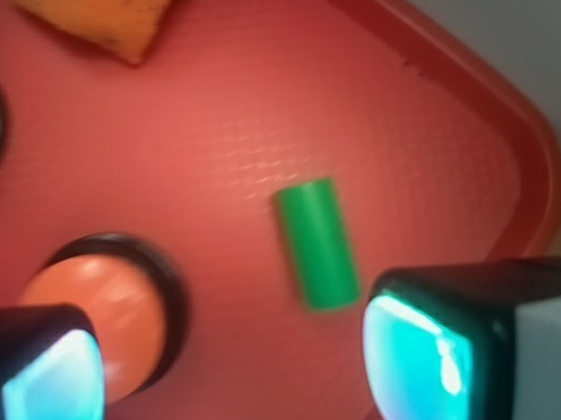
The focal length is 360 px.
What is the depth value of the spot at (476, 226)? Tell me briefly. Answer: Depth: 21.9cm.
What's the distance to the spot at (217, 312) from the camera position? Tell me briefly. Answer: It's 19.6cm away.
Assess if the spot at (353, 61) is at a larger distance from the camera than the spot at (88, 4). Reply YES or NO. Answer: YES
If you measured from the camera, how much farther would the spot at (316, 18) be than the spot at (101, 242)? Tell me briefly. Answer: 4.2cm farther.
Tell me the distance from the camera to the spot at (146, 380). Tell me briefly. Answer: The camera is 15.6cm from the spot at (146, 380).
